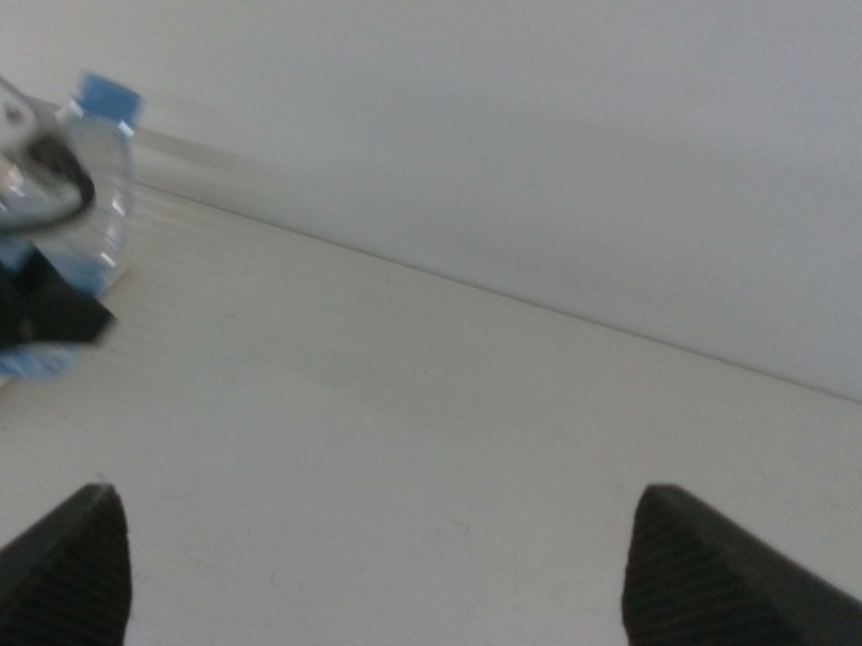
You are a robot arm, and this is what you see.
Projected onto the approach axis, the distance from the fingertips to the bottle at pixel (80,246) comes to 30.4 cm.
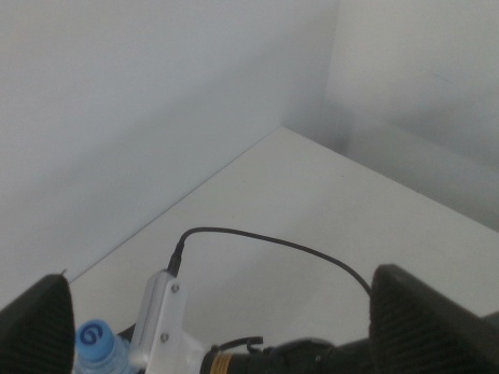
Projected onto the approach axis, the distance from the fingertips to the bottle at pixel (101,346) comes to 23.3 cm.
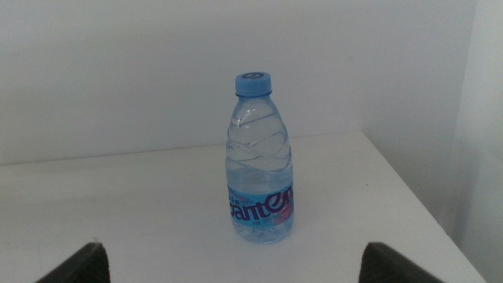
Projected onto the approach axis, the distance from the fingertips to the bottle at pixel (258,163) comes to 24.7 cm.
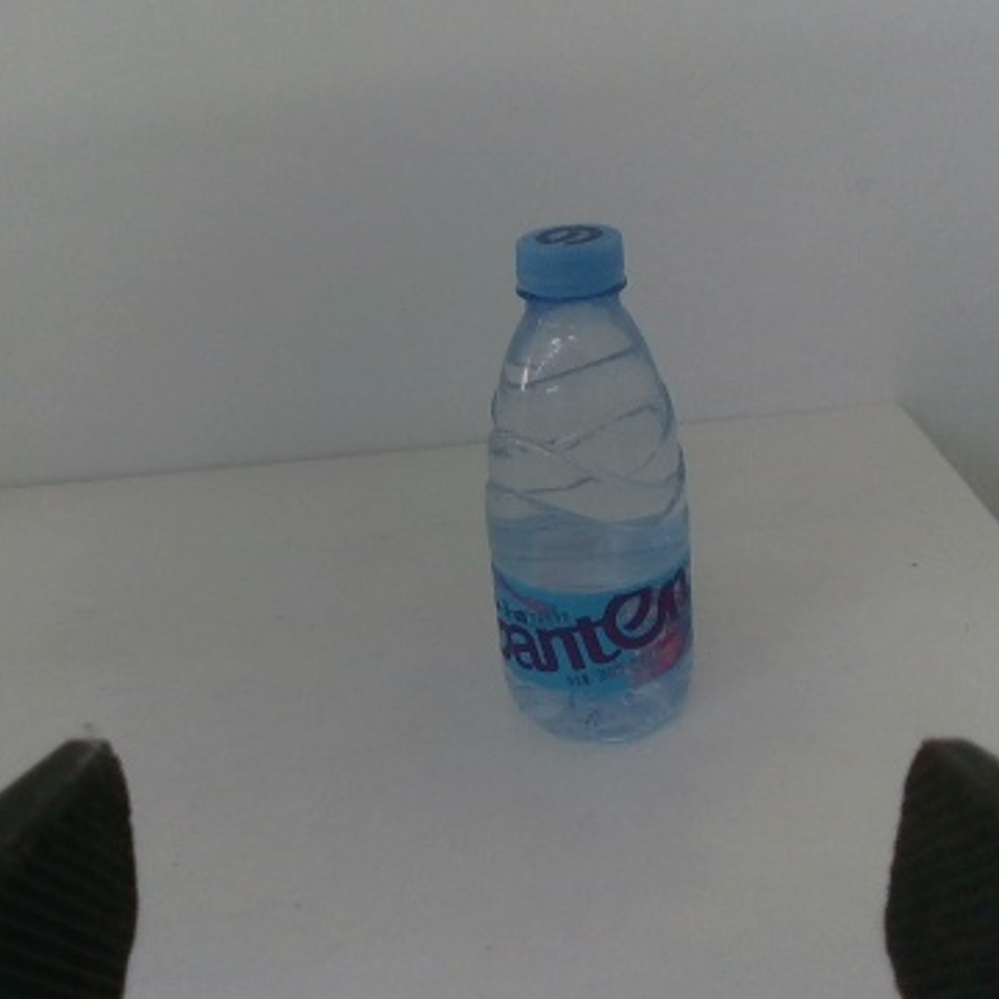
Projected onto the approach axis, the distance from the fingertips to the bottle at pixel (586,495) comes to 24.8 cm.
